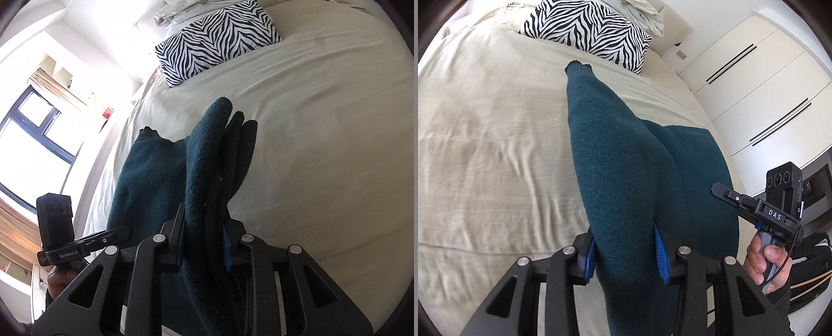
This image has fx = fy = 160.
Q1. distance camera the cream bed at 495,129
A1. 6.7 inches

Q2. The cream bed at 495,129 and the spot at pixel 601,44: distance?
A2. 22.9 inches

Q3. Camera distance of the spot at pixel 601,44?
A3. 18.8 inches

Q4. Say the depth of the spot at pixel 641,98.
A4. 18.9 inches

Q5. Where along the depth axis is the spot at pixel 605,69, counting from the camera?
A5. 18.0 inches

Q6. Work out whether the spot at pixel 626,284 or the spot at pixel 701,108 is the more distant one.
A6. the spot at pixel 701,108

Q7. Estimate the camera's range to the spot at pixel 730,94.
A7. 55.5 inches

